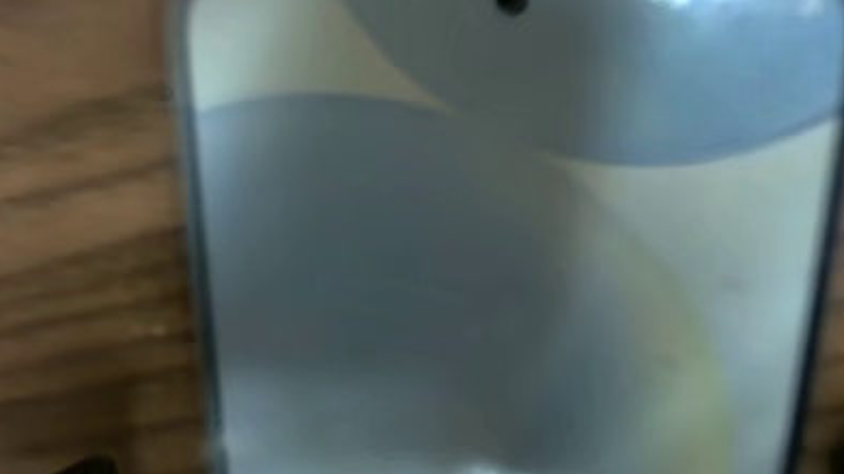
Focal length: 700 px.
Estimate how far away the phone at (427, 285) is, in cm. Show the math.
Actual size ≈ 7.5 cm
Opposite edges: (194, 285), (823, 285)
Size in pixels = 823 − 194 = 629 px
Depth = focal length × actual size ÷ size in pixels = 700 × 7.5 ÷ 629 = 8.3 cm
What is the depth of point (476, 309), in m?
0.084
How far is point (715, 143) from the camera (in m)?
0.076
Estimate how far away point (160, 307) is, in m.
0.095
